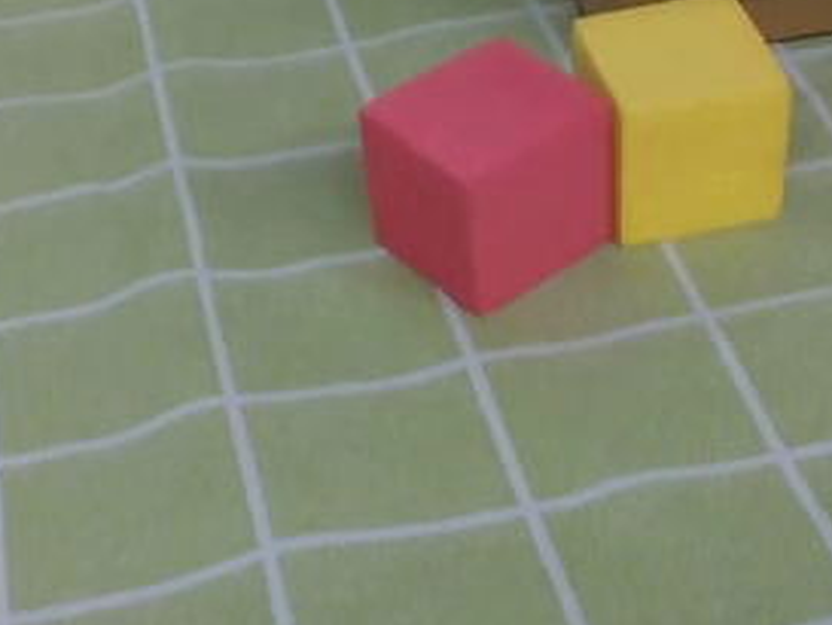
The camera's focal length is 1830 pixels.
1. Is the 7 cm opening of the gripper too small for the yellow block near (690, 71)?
Nope
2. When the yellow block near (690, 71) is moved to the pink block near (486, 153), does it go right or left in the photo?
Left
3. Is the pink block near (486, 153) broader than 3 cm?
Yep
